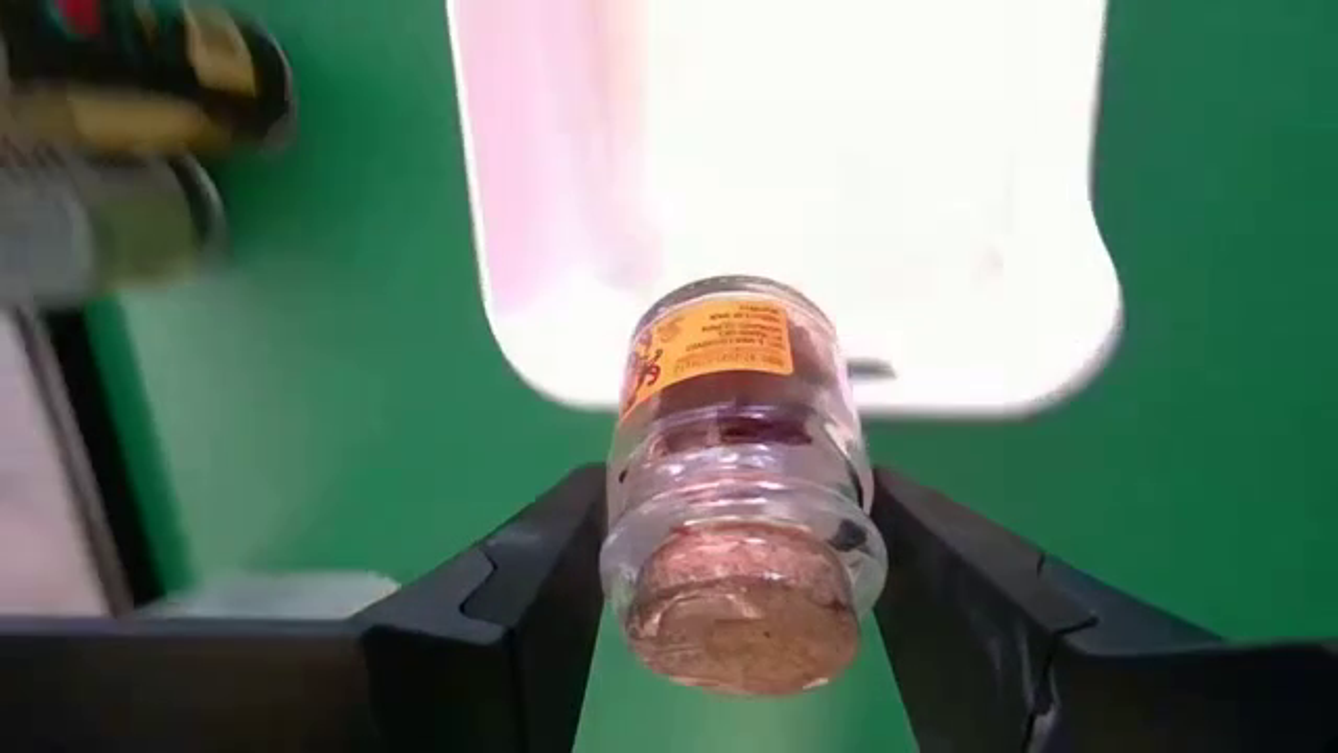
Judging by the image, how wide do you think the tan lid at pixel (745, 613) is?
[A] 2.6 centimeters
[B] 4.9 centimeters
A
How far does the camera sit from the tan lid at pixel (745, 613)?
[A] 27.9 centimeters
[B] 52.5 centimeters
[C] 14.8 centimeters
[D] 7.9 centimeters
D
